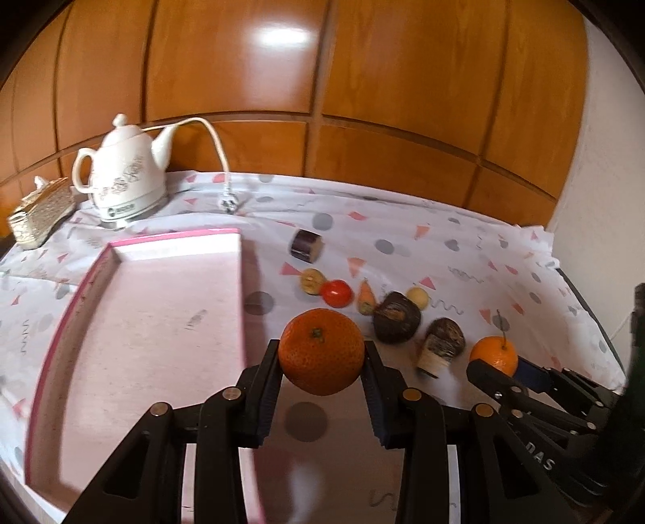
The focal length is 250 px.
Of the white electric kettle and the small carrot, the more remote from the camera is the white electric kettle.
